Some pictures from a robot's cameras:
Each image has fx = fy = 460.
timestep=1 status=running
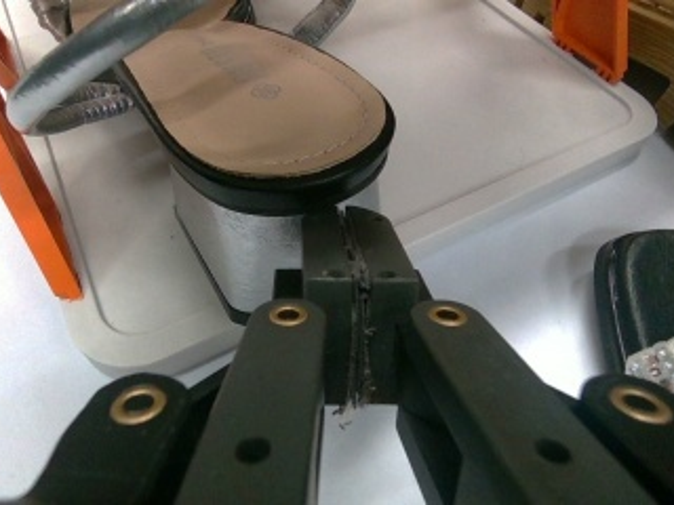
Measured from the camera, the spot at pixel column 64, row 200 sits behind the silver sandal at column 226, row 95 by 4.8 cm.
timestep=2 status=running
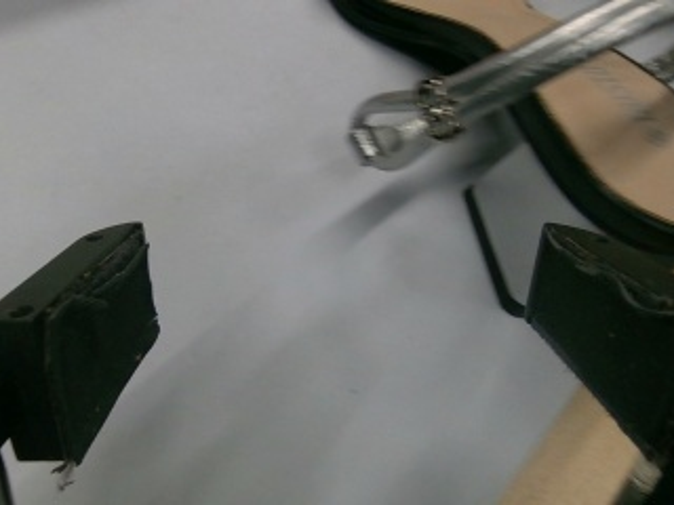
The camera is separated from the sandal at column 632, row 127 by 12.2 cm.
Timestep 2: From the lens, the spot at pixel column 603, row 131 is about 11.9 cm away.
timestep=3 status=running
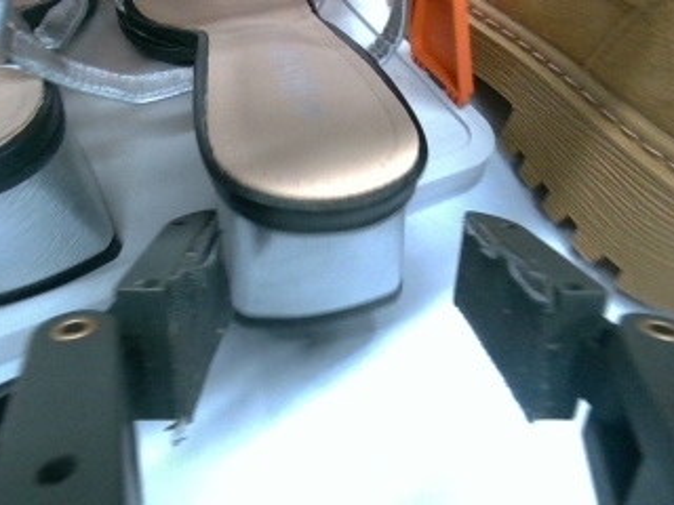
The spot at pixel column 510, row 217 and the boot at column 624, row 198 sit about 4.0 cm from each other.
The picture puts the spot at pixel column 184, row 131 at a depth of 17.3 cm.
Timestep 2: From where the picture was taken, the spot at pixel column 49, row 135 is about 14.8 cm away.
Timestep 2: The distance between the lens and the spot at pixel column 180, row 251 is 13.6 cm.
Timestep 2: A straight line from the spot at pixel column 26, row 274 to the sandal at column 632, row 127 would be 16.9 cm long.
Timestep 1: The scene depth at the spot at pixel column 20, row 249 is 14.8 cm.
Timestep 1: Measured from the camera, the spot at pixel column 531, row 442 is 5.2 cm away.
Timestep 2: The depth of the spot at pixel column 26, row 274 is 12.3 cm.
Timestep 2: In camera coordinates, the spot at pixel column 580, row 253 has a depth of 8.6 cm.
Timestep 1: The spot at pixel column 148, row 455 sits 5.1 cm from the camera.
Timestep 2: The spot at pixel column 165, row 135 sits 15.6 cm from the camera.
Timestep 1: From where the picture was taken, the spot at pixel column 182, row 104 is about 9.9 cm away.
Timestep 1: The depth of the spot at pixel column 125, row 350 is 12.3 cm.
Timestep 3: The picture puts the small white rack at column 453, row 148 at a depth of 18.1 cm.
